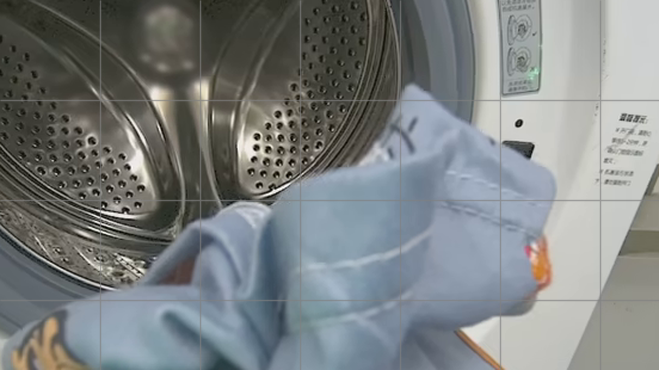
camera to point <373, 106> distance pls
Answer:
Point <373, 106> has a depth from the camera of 370 mm.
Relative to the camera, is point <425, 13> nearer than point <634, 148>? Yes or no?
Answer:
yes
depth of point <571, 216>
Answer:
From where the picture was taken, point <571, 216> is about 374 mm away.
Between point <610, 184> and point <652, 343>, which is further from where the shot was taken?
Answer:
Looking at point <652, 343> and point <610, 184>, the one further back is point <652, 343>.
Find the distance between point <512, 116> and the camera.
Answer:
Point <512, 116> sits 356 mm from the camera.
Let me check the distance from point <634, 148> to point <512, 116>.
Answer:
The distance separating point <634, 148> and point <512, 116> is roughly 81 mm.
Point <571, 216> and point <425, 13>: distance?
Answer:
Measured in 3D, the distance from point <571, 216> to point <425, 13> is 161 mm.
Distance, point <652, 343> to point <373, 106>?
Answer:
Measured in 3D, the distance from point <652, 343> to point <373, 106> is 908 mm.
